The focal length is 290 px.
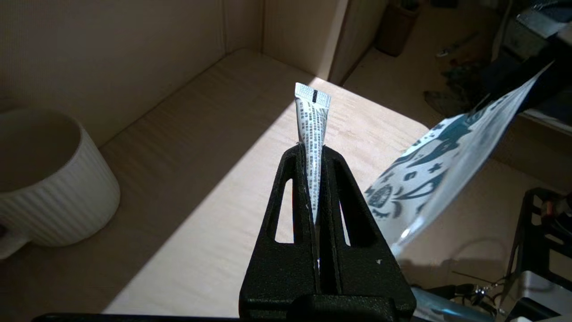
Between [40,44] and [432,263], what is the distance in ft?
3.92

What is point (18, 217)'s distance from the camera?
0.22m

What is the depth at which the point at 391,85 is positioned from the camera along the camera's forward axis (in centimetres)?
167.2

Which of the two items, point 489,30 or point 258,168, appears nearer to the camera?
point 258,168

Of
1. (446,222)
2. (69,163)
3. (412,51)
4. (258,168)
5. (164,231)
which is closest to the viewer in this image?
(69,163)

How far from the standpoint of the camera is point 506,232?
1172mm

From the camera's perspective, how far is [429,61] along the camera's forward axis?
1.86 meters

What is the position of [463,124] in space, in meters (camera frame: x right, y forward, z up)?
(0.150, 0.248, 0.035)

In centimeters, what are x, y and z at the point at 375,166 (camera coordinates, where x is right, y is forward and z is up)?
(11.0, 37.0, -0.1)

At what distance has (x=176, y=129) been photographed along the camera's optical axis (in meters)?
0.37

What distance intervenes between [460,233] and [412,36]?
1458 mm

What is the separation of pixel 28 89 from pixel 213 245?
0.702ft

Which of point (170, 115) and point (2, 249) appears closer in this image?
point (2, 249)

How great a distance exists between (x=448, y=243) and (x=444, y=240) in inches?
0.69

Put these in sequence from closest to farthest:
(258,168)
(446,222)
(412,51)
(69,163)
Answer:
(69,163) < (258,168) < (446,222) < (412,51)

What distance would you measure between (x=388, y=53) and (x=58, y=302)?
6.525 ft

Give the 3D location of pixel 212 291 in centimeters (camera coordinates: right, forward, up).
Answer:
(-6.9, 26.4, -11.4)

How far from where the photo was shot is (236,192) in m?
0.33

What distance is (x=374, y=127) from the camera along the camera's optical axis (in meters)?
0.41

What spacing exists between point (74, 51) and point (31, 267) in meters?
0.20

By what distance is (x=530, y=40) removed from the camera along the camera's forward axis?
0.25 m

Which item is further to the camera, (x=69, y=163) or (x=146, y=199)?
(x=146, y=199)

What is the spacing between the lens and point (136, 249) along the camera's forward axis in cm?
27.8
